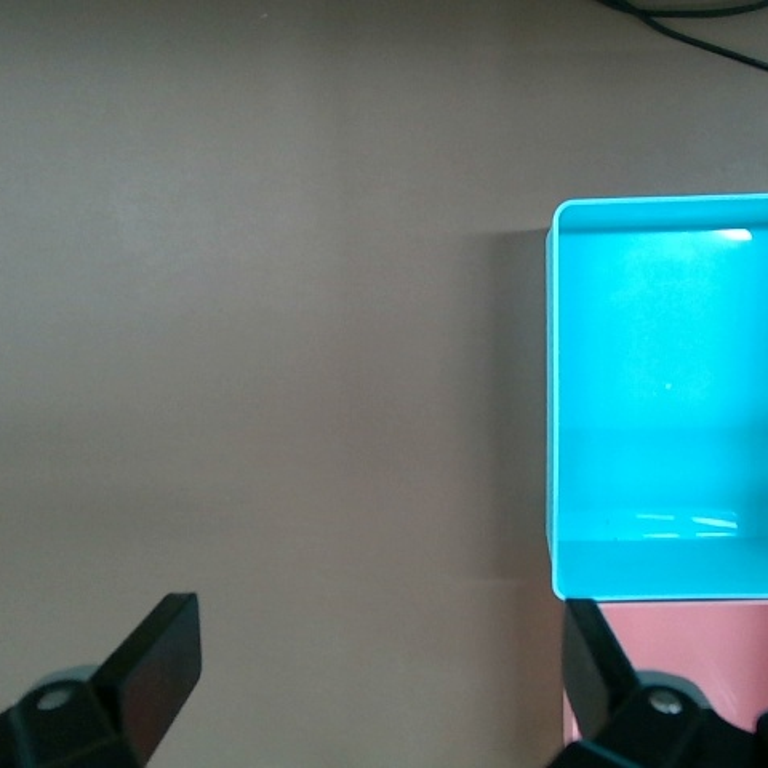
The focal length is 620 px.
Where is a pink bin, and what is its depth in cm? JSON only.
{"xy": [756, 656], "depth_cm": 60.6}
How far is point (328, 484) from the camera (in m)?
0.60
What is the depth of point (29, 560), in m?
0.63
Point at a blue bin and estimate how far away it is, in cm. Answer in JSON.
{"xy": [709, 319], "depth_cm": 56.5}
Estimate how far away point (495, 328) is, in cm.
57.5
